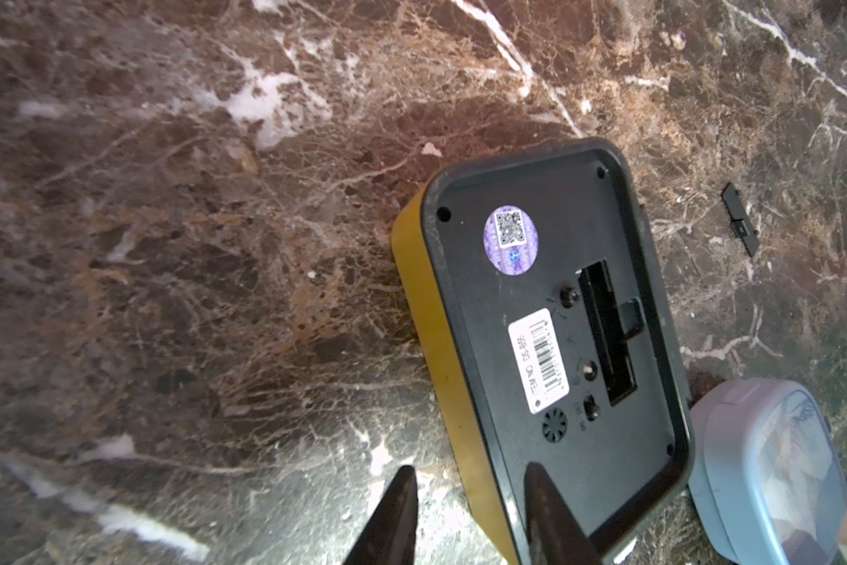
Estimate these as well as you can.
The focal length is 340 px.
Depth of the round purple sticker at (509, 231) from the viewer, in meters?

0.123 m

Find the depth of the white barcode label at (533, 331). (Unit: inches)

4.9 in

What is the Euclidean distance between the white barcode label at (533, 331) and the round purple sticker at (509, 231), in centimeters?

3.5 cm

